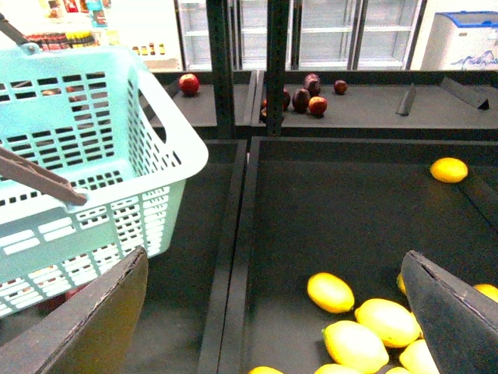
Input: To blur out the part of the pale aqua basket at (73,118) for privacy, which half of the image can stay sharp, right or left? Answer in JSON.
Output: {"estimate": "right"}
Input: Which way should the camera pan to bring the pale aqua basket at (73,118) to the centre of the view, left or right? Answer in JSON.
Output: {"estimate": "left"}
